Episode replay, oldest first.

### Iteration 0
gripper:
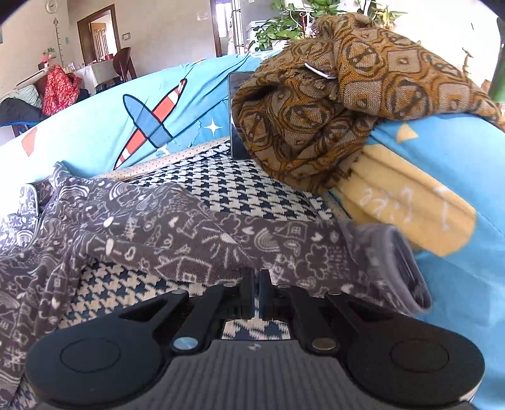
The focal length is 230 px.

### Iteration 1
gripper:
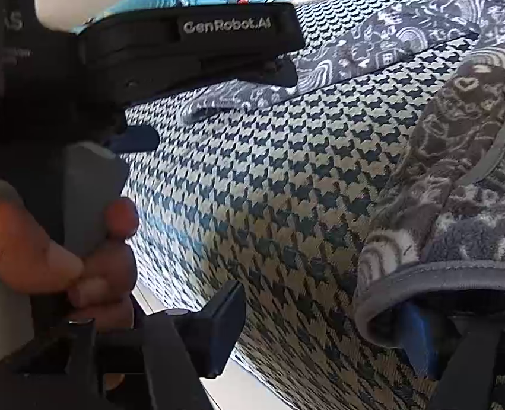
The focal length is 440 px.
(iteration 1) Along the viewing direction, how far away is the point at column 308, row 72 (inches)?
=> 17.1 inches
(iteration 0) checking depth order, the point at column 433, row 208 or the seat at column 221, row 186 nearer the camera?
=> the point at column 433, row 208
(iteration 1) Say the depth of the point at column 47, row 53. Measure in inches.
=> 4.9 inches
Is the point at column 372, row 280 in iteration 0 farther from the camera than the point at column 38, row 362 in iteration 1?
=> yes
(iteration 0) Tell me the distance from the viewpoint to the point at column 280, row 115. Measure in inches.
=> 7.3 inches
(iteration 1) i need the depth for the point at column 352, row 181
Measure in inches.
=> 10.6 inches
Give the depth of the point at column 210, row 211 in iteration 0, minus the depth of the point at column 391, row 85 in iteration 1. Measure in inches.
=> -3.3 inches
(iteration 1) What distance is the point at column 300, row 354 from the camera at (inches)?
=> 10.2 inches
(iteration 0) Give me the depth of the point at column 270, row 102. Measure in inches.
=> 7.8 inches
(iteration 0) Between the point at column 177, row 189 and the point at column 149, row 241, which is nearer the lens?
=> the point at column 149, row 241
